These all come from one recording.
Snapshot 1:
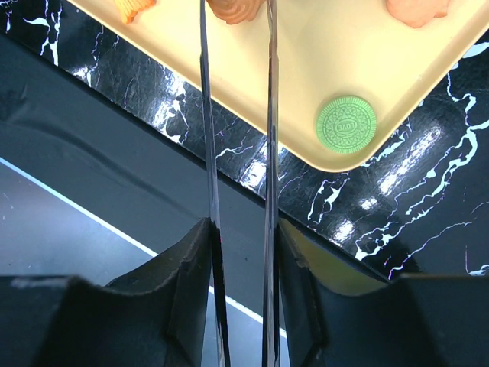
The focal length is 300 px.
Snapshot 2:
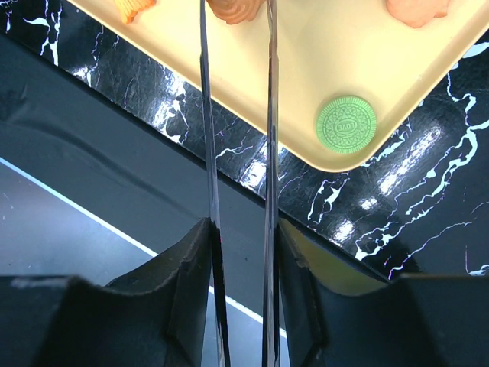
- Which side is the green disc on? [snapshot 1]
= right
